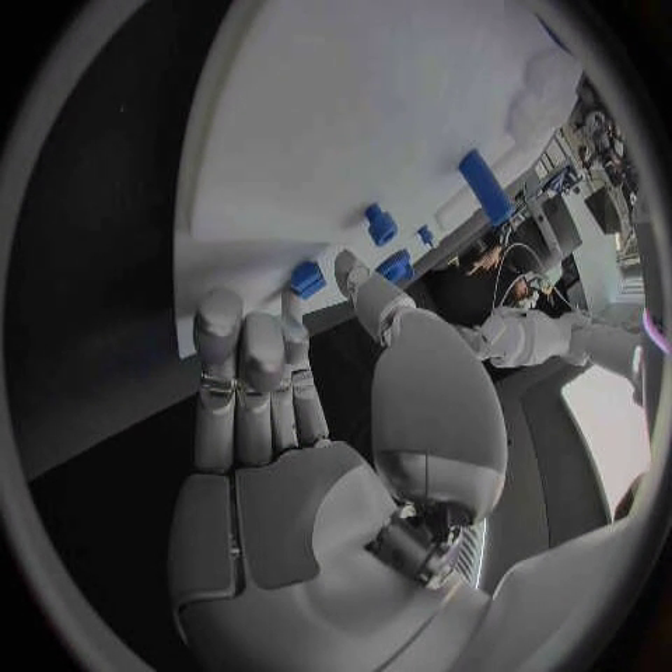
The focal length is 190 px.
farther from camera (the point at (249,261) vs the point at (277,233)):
The point at (249,261).
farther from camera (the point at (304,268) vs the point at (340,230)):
The point at (304,268).
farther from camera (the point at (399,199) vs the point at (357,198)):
The point at (399,199).
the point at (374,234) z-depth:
8.3 cm.
